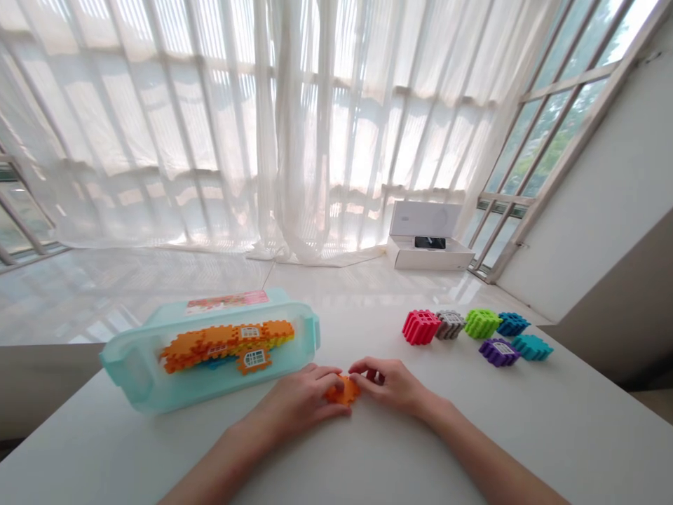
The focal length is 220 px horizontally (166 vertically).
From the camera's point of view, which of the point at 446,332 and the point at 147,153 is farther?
the point at 147,153

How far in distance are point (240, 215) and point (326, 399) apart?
904 millimetres

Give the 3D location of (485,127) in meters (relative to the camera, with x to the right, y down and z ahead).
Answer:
(0.587, -0.649, 0.849)

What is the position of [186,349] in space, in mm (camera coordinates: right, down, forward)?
(-237, 203, 359)

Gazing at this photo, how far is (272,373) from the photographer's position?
37.4 centimetres

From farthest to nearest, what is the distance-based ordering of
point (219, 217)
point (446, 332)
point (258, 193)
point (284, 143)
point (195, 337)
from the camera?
point (219, 217) > point (258, 193) > point (284, 143) > point (446, 332) > point (195, 337)

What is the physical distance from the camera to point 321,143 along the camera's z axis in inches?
31.55

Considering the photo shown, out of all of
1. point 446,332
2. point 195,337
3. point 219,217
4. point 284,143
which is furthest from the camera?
point 219,217

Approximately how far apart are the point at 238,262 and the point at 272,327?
0.776 metres

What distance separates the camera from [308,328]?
363 mm

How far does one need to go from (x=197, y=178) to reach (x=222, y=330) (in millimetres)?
853

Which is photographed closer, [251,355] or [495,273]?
[251,355]

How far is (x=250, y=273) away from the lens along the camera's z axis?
1.135 meters

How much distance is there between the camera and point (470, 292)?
0.972 meters

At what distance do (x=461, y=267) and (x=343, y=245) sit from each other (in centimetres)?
59.7

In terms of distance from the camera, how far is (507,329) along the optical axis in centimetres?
49.0

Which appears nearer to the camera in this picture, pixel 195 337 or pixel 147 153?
pixel 195 337

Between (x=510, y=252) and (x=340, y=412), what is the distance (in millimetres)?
900

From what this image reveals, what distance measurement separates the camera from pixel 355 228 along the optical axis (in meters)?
1.097

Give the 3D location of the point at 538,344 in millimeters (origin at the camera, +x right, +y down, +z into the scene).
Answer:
(428, 258, 426)

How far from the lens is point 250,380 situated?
14.24 inches

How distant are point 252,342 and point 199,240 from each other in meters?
0.893

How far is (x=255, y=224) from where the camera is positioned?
1040 millimetres
